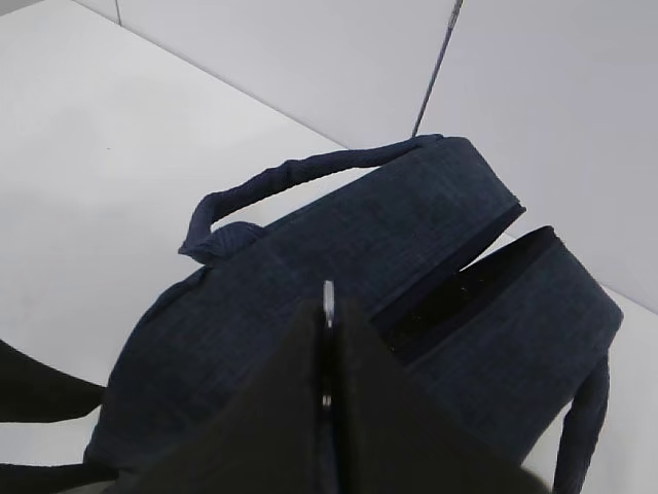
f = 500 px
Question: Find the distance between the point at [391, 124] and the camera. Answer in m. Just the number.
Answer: 0.534

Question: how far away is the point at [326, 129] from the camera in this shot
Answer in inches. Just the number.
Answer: 23.4

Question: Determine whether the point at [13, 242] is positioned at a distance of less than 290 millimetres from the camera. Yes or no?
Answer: no

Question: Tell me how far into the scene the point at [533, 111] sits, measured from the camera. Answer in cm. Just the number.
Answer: 43.8

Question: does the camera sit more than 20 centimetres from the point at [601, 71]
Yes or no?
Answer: yes

